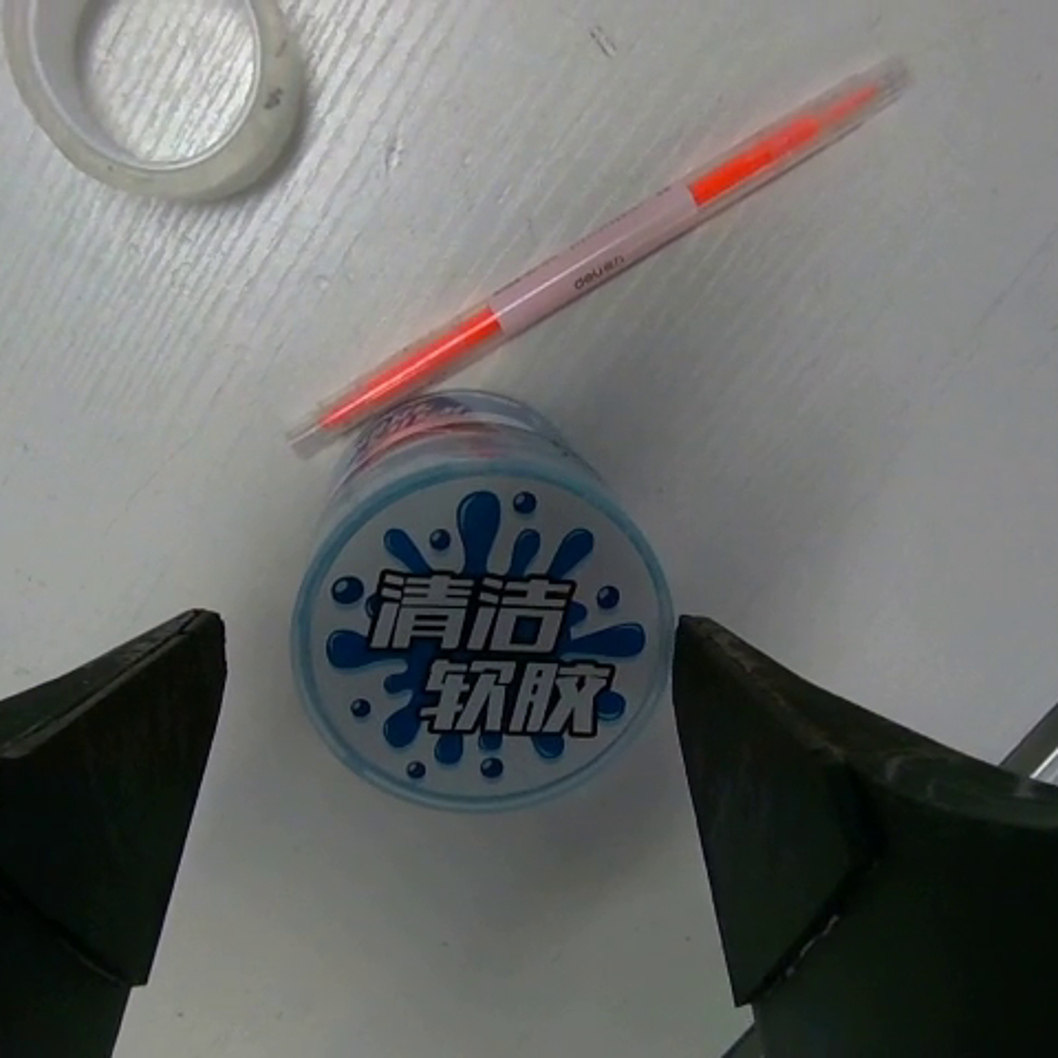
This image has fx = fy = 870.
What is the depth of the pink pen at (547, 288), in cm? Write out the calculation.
Actual size ≈ 15.6 cm
Edge pixels: (294, 444), (905, 70)
Size in the image = √((905 - 294)² + (444 - 70)²) = 716 px
Depth = focal length · actual size / size in the image = 870 · 15.6 / 716 = 19.0 cm
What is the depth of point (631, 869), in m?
0.24
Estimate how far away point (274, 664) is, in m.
0.21
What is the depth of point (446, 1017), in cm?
25.4
